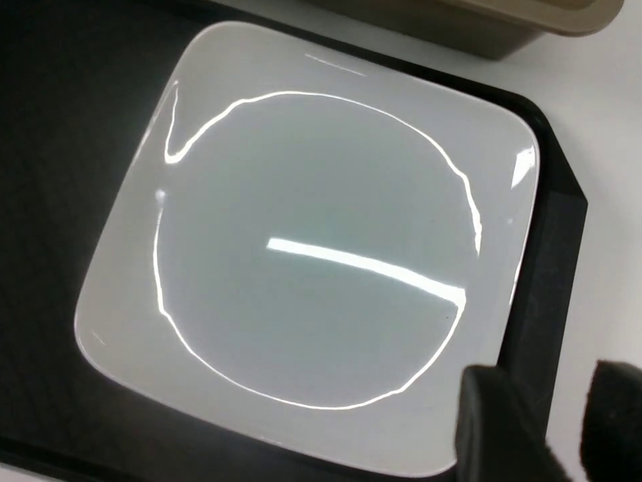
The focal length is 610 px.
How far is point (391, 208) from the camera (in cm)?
37.9
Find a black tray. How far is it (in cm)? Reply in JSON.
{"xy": [27, 76], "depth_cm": 38.5}
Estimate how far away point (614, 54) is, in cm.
43.4
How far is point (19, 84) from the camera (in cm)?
38.3
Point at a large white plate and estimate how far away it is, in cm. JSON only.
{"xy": [296, 296], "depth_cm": 36.3}
